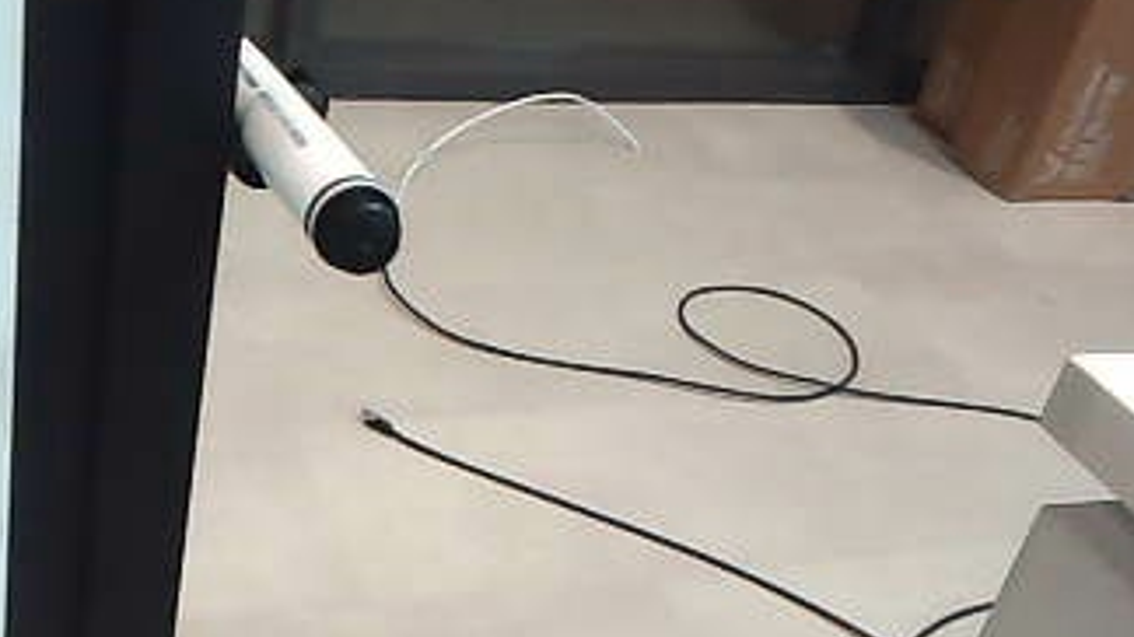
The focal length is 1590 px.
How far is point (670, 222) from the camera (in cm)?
236.6
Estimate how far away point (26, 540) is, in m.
0.343
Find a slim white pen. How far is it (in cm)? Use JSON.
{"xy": [313, 169], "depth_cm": 26.5}
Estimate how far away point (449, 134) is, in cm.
247.2
